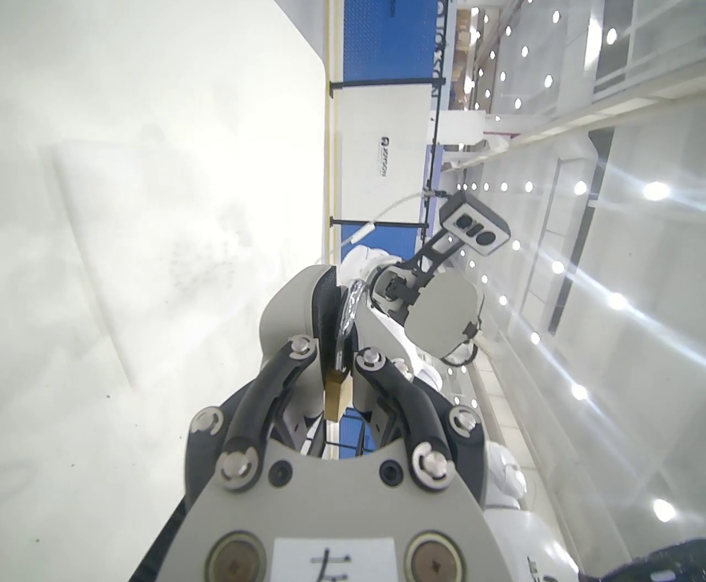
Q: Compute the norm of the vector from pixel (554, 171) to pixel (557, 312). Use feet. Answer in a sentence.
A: The straight-line distance between pixel (554, 171) and pixel (557, 312) is 9.1 feet.
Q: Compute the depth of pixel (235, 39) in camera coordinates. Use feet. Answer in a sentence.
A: The depth at pixel (235, 39) is 0.9 feet.
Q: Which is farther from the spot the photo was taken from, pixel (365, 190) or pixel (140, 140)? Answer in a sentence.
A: Of pixel (365, 190) and pixel (140, 140), the one with the larger depth is pixel (365, 190).
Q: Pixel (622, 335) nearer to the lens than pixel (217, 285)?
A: nope
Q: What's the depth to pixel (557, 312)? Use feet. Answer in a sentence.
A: Pixel (557, 312) has a depth from the camera of 16.2 feet.
